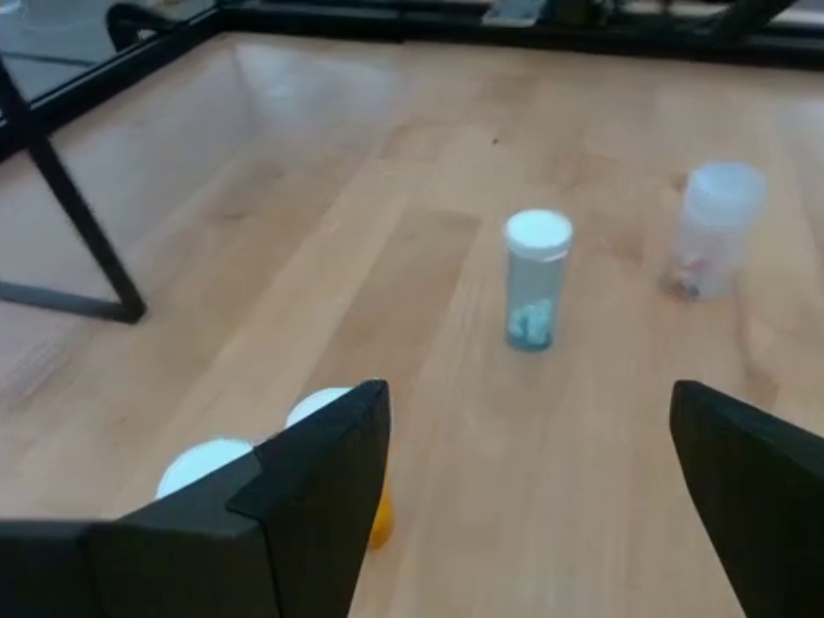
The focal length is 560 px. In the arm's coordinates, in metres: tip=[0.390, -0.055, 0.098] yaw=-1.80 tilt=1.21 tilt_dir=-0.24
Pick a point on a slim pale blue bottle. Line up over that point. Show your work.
Slim pale blue bottle: at (534, 280)
Spot straight below the gripper: (498, 614)
Error right in the picture: about 0.016 m
Error up in the picture: about 0.108 m
Picture right, in the arm's axes = (cos(yaw), sin(yaw)) = (cos(-1.80), sin(-1.80)) = (-0.227, -0.974)
Picture up, in the arm's axes = (-sin(yaw), cos(yaw)) = (0.974, -0.227)
Move = error right * picture right + error up * picture up = 0.016 * (-0.227, -0.974) + 0.108 * (0.974, -0.227) = (0.102, -0.040) m
New position = tip + move = (0.390, -0.055) + (0.102, -0.040) = (0.492, -0.095) m
Length of the move = sqrt(0.102^2 + (-0.040)^2) = 0.110 m
Lined up before moving (within 0.02 m)? 0.110 >= 0.02, so no
